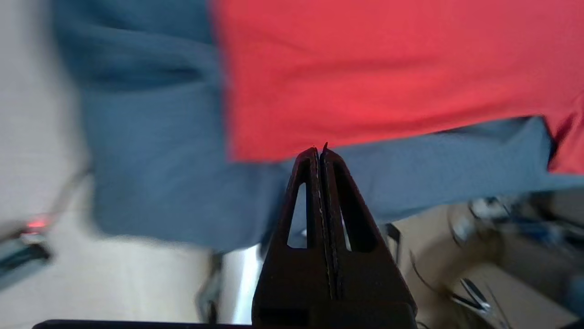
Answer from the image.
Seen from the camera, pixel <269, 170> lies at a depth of 24.3 centimetres.
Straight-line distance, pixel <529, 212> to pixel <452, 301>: 54.3 centimetres.
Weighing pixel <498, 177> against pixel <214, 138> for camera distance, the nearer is pixel <214, 138>.
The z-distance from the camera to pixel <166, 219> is 25.6 centimetres.
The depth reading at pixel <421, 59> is 26.6 centimetres.
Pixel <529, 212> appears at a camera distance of 134.9 centimetres.
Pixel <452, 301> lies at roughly 139.7 centimetres from the camera.
